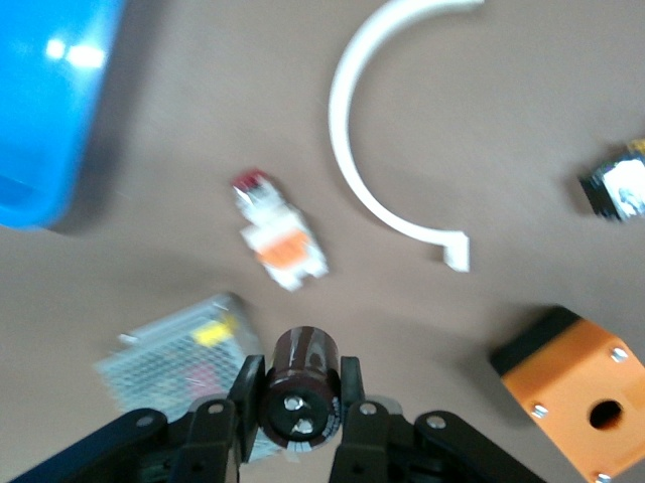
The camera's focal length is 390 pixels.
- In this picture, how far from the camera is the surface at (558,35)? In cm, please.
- 25.9 centimeters or so.
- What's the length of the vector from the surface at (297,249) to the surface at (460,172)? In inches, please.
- The distance is about 5.0 inches.
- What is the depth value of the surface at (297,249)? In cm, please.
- Around 26.3 centimeters.
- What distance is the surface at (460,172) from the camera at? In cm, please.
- About 27.8 centimeters.
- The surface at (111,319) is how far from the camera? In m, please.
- That's 0.309 meters.
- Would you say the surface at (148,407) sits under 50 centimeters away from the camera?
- yes
